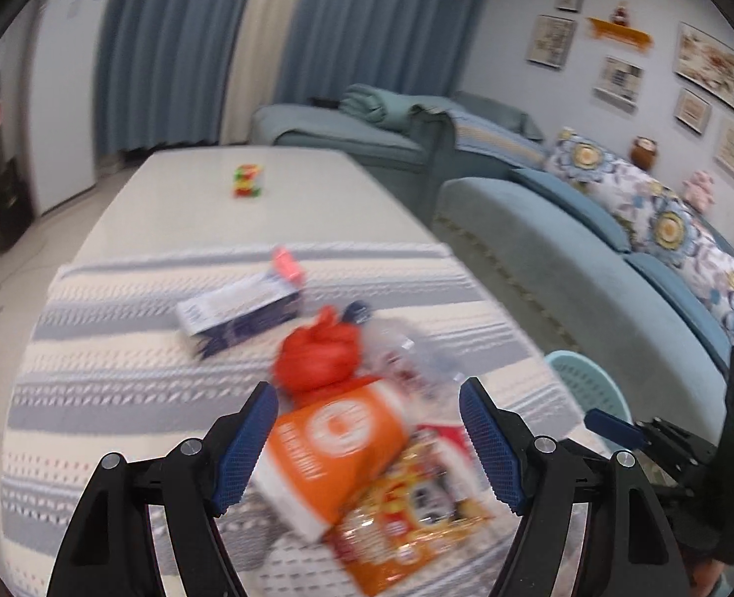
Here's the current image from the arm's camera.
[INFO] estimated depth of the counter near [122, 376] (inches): 8.9
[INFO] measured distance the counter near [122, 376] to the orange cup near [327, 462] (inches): 9.0
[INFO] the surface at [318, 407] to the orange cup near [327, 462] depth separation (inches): 1.3
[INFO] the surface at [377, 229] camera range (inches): 23.2
